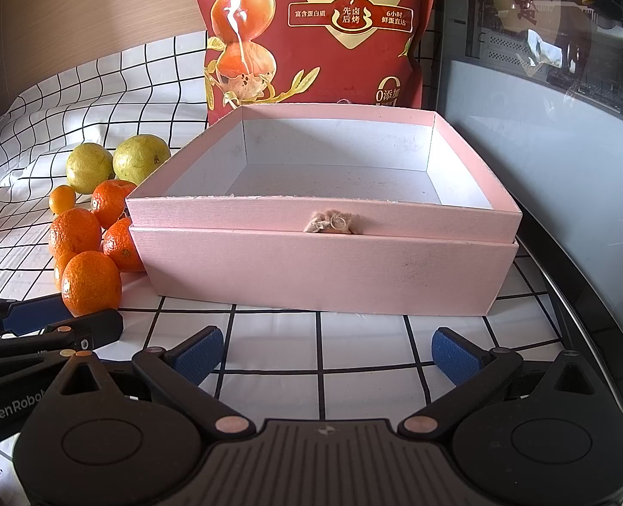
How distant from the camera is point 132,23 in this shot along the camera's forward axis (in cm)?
31.6

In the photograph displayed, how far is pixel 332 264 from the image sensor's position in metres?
0.150

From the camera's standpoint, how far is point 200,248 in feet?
0.504

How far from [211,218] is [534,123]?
0.206 m

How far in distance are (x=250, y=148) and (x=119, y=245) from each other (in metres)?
0.179

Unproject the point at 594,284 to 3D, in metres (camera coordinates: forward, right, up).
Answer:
(0.116, 0.145, -0.016)

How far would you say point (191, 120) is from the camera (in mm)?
375

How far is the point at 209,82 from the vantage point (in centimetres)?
33.1

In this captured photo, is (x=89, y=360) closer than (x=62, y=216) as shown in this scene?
Yes

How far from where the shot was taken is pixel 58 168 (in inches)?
13.27

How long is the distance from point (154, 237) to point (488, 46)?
0.383m

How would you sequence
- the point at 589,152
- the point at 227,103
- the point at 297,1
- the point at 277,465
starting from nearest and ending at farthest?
1. the point at 277,465
2. the point at 589,152
3. the point at 297,1
4. the point at 227,103

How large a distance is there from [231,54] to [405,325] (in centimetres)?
31.1

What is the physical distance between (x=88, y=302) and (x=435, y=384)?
7.27 inches

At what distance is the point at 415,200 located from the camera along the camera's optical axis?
0.867ft

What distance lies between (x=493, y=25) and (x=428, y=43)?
83mm

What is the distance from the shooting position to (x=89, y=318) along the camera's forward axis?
133mm

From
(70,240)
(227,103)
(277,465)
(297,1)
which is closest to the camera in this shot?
(277,465)

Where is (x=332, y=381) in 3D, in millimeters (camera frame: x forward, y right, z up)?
(138, 9, -59)

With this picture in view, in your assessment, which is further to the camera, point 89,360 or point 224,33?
point 224,33

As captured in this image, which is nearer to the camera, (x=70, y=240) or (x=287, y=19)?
(x=70, y=240)

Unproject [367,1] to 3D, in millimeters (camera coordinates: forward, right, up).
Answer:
(224, 49, 231)

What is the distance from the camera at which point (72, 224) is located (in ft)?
0.611
